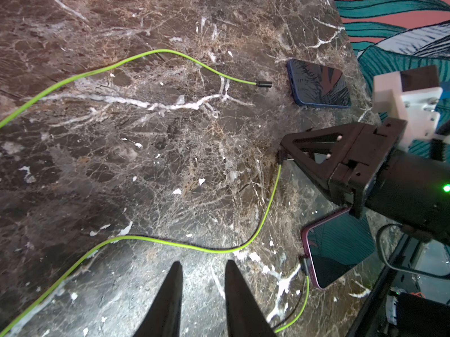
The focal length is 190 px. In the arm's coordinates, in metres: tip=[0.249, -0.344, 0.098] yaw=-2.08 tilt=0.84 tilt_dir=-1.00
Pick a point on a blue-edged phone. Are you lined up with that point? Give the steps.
Blue-edged phone: pixel (317, 84)
Going straight down, the gripper lands at: (159, 246)
Error right in the image: about 0.251 m
Error up in the image: about 0.221 m
Image right, in the arm's axes = (cos(yaw), sin(yaw)) = (cos(-2.08), sin(-2.08)) = (-0.487, -0.873)
Image up, in the arm's axes = (-sin(yaw), cos(yaw)) = (0.873, -0.487)
Move = error right * image right + error up * image up = 0.251 * (-0.487, -0.873) + 0.221 * (0.873, -0.487) = (0.071, -0.327) m
Goal = tip + move = (0.249, -0.344) + (0.071, -0.327) = (0.320, -0.671) m
Distance to move = sqrt(0.071^2 + (-0.327)^2) = 0.335 m
Lined up (within 0.02 m)? 0.335 >= 0.02, so no
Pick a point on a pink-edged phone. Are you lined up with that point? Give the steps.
Pink-edged phone: pixel (337, 247)
Going straight down, the gripper lands at: (159, 246)
Error right in the image: about 0.246 m
Error up in the image: about -0.018 m
Image right, in the arm's axes = (cos(yaw), sin(yaw)) = (cos(-2.08), sin(-2.08)) = (-0.487, -0.873)
Image up, in the arm's axes = (-sin(yaw), cos(yaw)) = (0.873, -0.487)
Move = error right * image right + error up * image up = 0.246 * (-0.487, -0.873) + (-0.018) * (0.873, -0.487) = (-0.136, -0.206) m
Goal = tip + move = (0.249, -0.344) + (-0.136, -0.206) = (0.113, -0.550) m
Distance to move = sqrt((-0.136)^2 + (-0.206)^2) = 0.247 m
Lined up (within 0.02 m)? 0.247 >= 0.02, so no
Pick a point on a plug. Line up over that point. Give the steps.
Plug: pixel (303, 263)
Going straight down, the gripper lands at: (159, 246)
Error right in the image: about 0.180 m
Error up in the image: about -0.030 m
Image right, in the arm's axes = (cos(yaw), sin(yaw)) = (cos(-2.08), sin(-2.08)) = (-0.487, -0.873)
Image up, in the arm's axes = (-sin(yaw), cos(yaw)) = (0.873, -0.487)
Move = error right * image right + error up * image up = 0.180 * (-0.487, -0.873) + (-0.030) * (0.873, -0.487) = (-0.114, -0.143) m
Goal = tip + move = (0.249, -0.344) + (-0.114, -0.143) = (0.135, -0.487) m
Distance to move = sqrt((-0.114)^2 + (-0.143)^2) = 0.183 m
Lined up before the move (within 0.02 m)? 0.183 >= 0.02, so no
